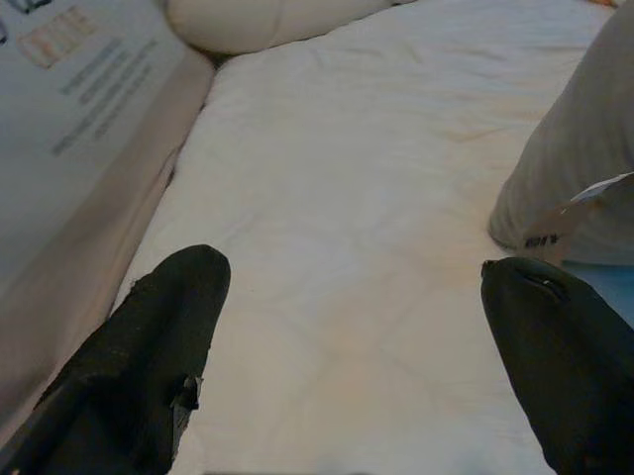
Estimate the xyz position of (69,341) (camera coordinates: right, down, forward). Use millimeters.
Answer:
(-236, 98, 390)

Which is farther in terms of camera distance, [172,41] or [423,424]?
[172,41]

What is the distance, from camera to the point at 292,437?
0.905 ft

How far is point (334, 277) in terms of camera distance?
37.3 centimetres

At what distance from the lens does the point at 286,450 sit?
10.66 inches

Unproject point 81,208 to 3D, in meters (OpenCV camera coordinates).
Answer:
(-0.272, -0.035, 0.472)

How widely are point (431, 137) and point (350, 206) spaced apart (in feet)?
0.50

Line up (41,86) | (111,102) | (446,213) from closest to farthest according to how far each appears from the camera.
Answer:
1. (446,213)
2. (41,86)
3. (111,102)

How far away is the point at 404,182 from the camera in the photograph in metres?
0.45

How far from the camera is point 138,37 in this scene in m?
0.71

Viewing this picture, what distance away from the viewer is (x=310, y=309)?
353 millimetres

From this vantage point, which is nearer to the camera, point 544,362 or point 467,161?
point 544,362

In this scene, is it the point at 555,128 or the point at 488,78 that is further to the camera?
the point at 488,78

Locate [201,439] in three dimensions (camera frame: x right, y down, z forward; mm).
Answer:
(-82, 142, 290)

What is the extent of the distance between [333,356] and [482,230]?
0.18m

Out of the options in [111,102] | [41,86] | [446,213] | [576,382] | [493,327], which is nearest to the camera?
[576,382]

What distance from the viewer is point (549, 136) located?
0.28m

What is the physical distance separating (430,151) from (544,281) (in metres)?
0.43

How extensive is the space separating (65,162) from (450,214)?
42.9 centimetres

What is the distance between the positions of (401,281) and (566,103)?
0.18 metres

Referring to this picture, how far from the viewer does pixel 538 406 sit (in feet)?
0.26

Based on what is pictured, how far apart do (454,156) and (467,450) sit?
1.045 ft

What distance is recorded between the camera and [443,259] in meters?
0.36
